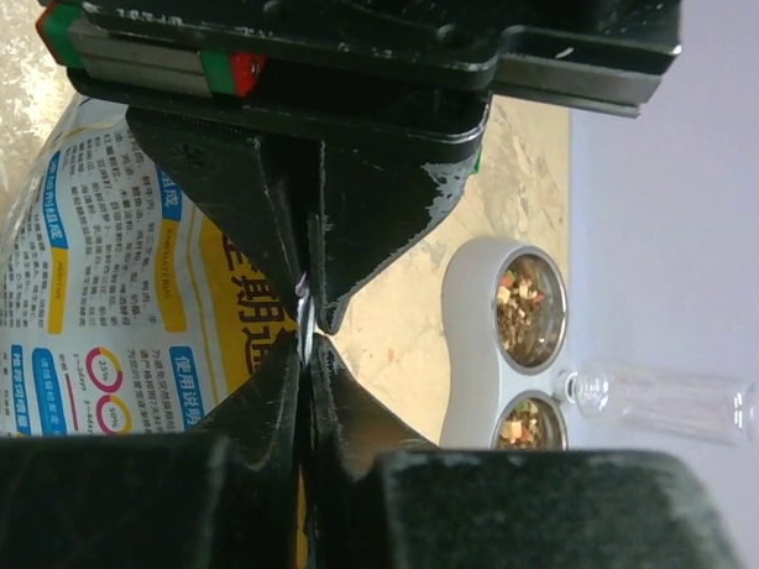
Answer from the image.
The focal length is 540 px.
Is the arm lined up on the bag @ (110, 297), give or take 2 inches? Yes or no?

No.

how much further forward from fingertips to the bag @ (110, 297)

Approx. 2 inches.

